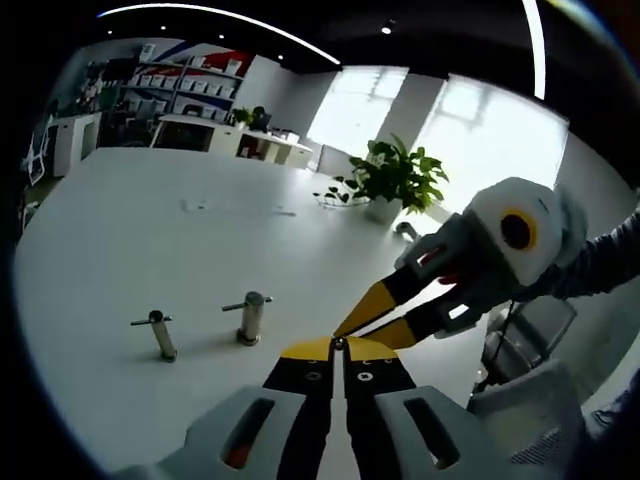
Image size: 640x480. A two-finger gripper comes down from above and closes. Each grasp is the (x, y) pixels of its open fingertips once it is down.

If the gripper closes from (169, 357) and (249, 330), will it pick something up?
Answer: No

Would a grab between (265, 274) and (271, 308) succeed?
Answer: No

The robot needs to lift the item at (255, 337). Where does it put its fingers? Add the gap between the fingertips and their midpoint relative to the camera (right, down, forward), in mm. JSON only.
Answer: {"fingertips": [[228, 304], [271, 336]], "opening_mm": 57, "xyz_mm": [-86, 76, 192]}

